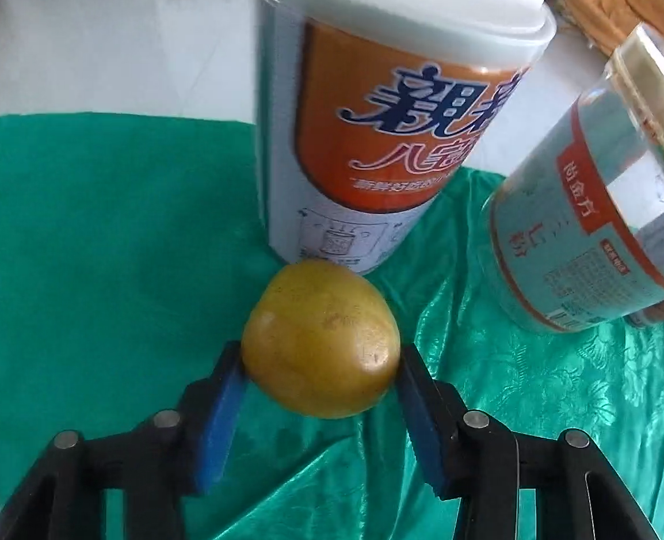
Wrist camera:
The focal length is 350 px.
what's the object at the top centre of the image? It's a tall can with an orange label and a white lid.
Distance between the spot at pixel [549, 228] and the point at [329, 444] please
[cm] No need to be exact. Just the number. 10
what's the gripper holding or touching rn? a round yellowish-brown fruit
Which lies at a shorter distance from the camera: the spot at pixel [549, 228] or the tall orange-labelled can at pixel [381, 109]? tall orange-labelled can
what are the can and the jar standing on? a shiny green cloth
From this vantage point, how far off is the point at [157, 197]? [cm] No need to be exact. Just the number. 13
